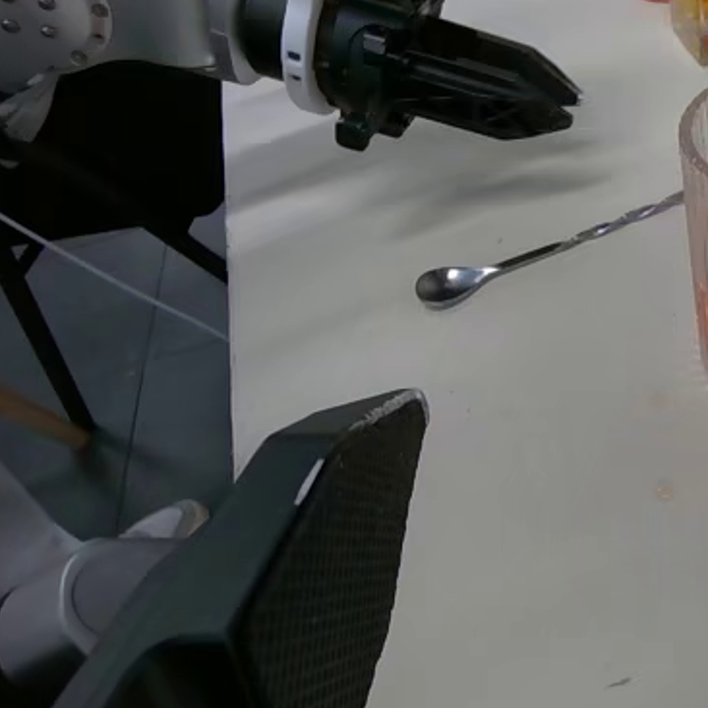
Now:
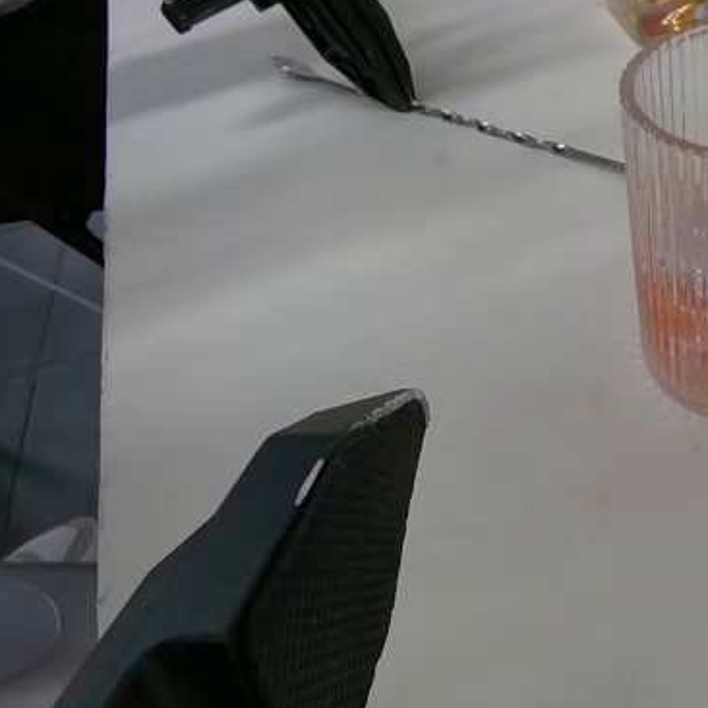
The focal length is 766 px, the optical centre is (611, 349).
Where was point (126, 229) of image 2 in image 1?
[245, 246]
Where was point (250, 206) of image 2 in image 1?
[350, 224]
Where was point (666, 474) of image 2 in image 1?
out of view
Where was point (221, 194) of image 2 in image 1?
[325, 213]
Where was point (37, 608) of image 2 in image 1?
hidden
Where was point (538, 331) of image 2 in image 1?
[608, 339]
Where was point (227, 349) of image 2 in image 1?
[335, 353]
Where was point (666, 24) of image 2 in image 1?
out of view
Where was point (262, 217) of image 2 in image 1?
[361, 234]
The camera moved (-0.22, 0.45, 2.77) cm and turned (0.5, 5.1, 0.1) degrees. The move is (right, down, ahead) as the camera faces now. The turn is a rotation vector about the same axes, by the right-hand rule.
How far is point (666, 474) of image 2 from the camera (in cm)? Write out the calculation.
Same point in image 1: out of view, so can't triangulate
Depth by eye: about 22.1 cm
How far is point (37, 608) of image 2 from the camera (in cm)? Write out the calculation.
Same point in image 1: hidden, so can't triangulate
Depth by eye: about 35.6 cm
